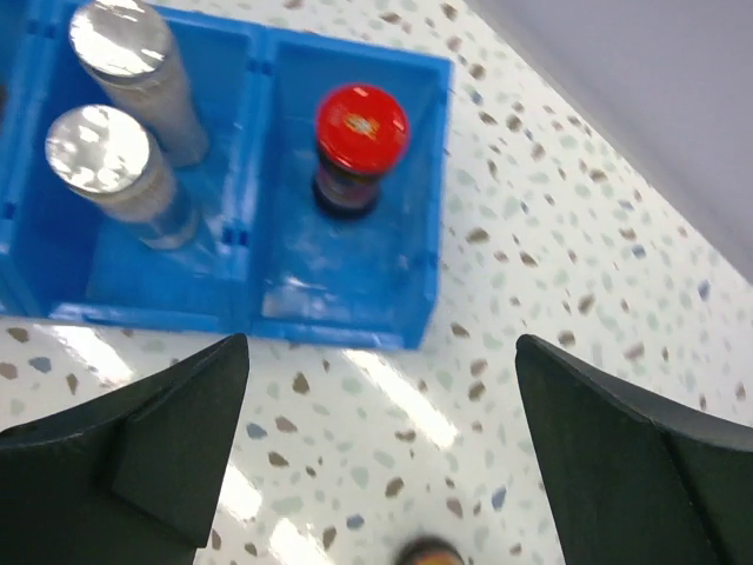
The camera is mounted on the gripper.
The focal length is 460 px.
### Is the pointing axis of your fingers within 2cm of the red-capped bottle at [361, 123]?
no

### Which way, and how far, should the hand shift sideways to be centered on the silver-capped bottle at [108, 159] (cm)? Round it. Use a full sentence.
Measured left/right from the fingertips, the silver-capped bottle at [108, 159] sits 17cm left.

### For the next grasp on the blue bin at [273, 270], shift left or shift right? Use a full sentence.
Relative to the end effector, the blue bin at [273, 270] falls on the left.

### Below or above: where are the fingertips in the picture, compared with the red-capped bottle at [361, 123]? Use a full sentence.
In the picture, the fingertips are below the red-capped bottle at [361, 123].

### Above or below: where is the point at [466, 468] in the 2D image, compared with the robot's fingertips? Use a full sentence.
In the 2D image, the point at [466, 468] is below the robot's fingertips.

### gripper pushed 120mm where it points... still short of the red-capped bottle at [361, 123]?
yes

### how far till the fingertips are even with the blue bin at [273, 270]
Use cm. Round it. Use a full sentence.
The gripper's remaining advance to be level with the blue bin at [273, 270] is 21cm.

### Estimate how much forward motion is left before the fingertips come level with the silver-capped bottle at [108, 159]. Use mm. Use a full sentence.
The axial distance from the jaws to the silver-capped bottle at [108, 159] is 157mm.

